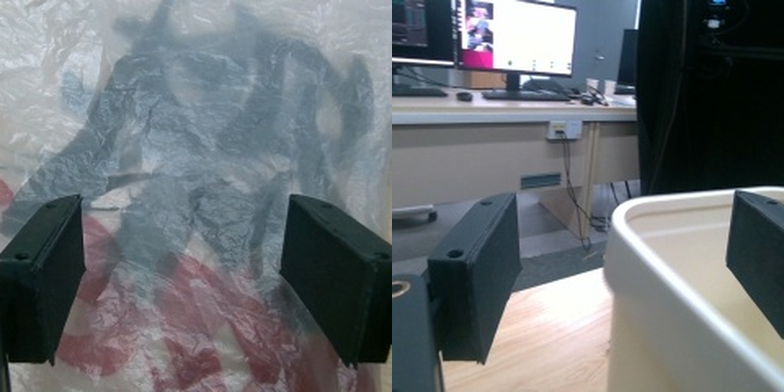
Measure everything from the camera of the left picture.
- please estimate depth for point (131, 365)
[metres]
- 0.10 m.
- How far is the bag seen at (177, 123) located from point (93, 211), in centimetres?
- About 5 cm, straight-line.
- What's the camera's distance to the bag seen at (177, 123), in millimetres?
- 141 mm from the camera.
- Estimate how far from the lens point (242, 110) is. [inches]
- Close to 6 in.
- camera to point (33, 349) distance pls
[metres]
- Its depth is about 0.07 m.
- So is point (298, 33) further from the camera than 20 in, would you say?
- No.
